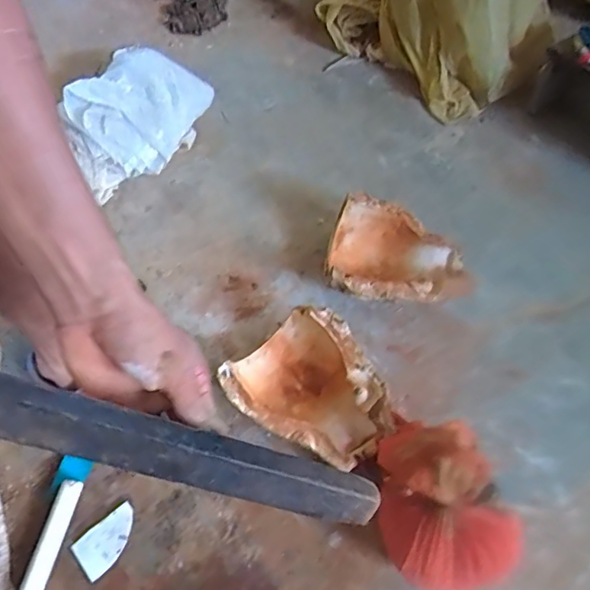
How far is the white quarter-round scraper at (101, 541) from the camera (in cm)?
65.1
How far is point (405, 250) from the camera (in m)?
0.80
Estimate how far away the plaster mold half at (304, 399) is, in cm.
72.8
